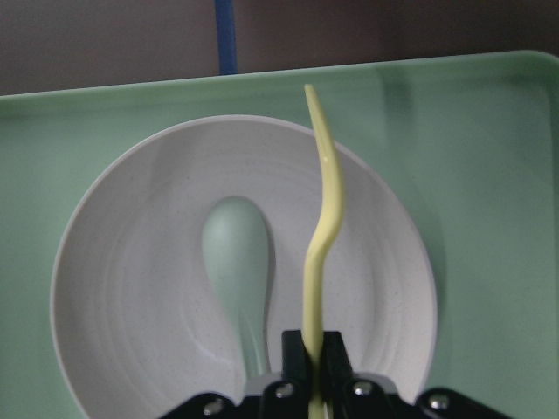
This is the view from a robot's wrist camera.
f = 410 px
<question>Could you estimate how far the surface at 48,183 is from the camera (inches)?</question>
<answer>Approximately 9.6 inches</answer>
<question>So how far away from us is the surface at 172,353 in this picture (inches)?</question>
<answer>Approximately 9.2 inches</answer>
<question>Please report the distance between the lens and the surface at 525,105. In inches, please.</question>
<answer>Approximately 8.5 inches</answer>
